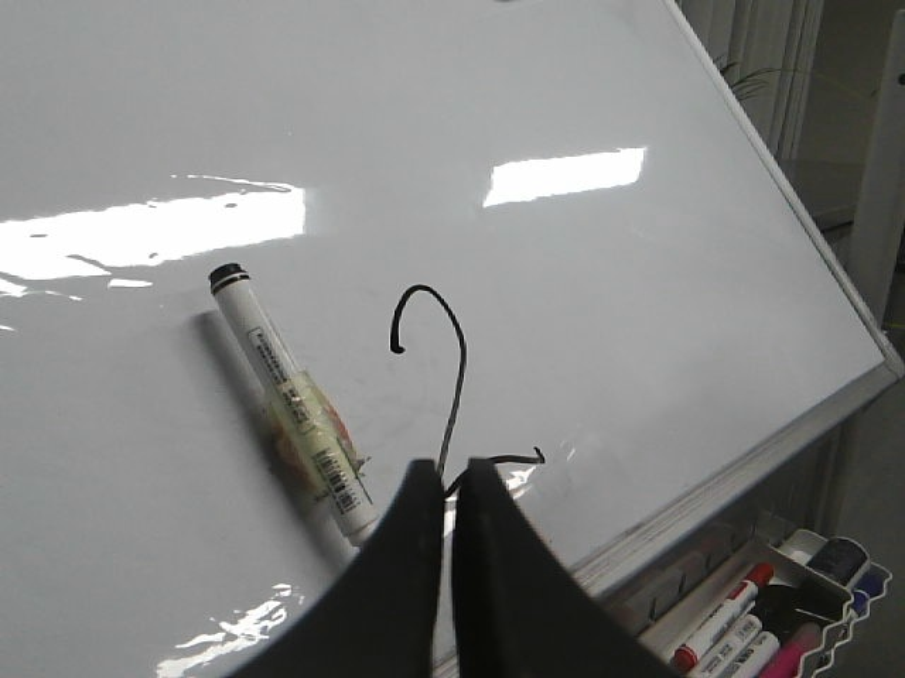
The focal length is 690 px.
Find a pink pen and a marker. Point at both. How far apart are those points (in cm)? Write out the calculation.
Pink pen: at (799, 646), depth ≈ 50.0 cm
Marker: at (313, 427), depth ≈ 25.9 cm
Offset across the image ≈ 35.7 cm
Depth offset = 50.0 − 25.9 = 24.1 cm
Total distance = √(offset across the image² + depth offset²) = √(35.7² + 24.1²) = 43.1 cm
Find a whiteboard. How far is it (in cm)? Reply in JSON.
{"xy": [542, 161], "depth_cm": 44.7}
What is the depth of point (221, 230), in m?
0.299
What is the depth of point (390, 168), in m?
0.369
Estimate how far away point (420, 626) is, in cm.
6.8
